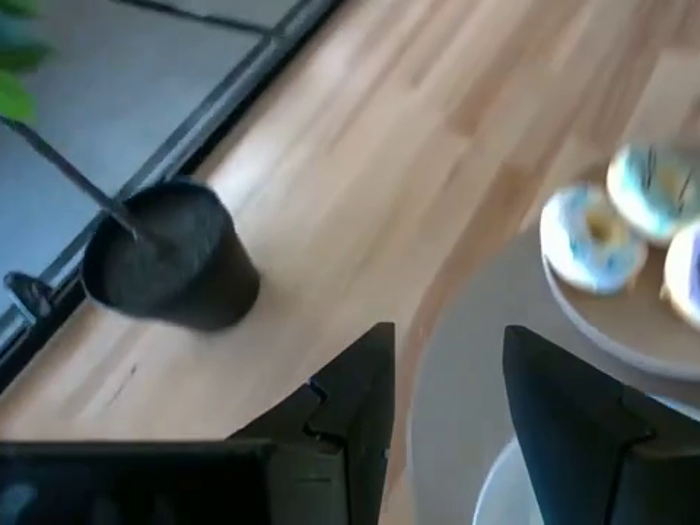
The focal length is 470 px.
### Quick check: fingertips to the cream-iced donut at (594,250), along the approach axis, how far?
8.8 inches.

### The cream-iced donut at (594,250) left of the gripper?
No.

